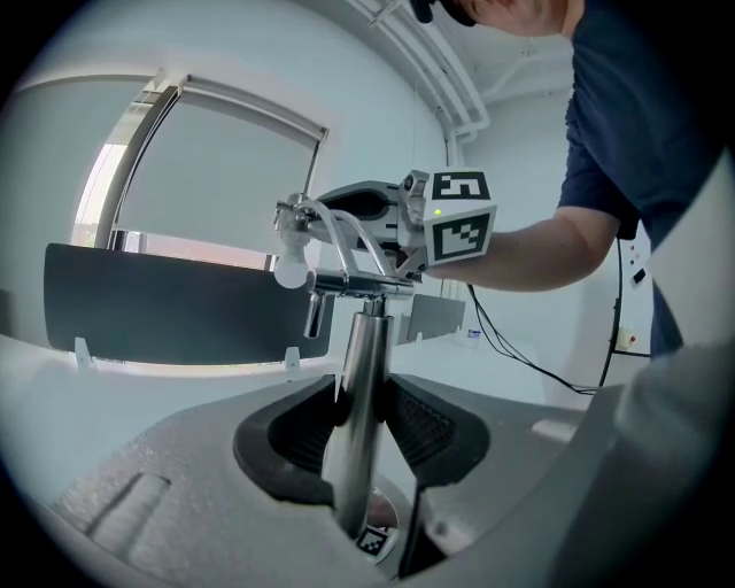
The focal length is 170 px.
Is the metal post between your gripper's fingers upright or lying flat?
Upright

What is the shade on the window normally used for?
Blocking out sunlight

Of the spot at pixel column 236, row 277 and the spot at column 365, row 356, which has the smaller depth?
The spot at column 365, row 356

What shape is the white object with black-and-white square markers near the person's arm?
It is shaped like a cube.

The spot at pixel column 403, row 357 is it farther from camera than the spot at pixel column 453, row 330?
No

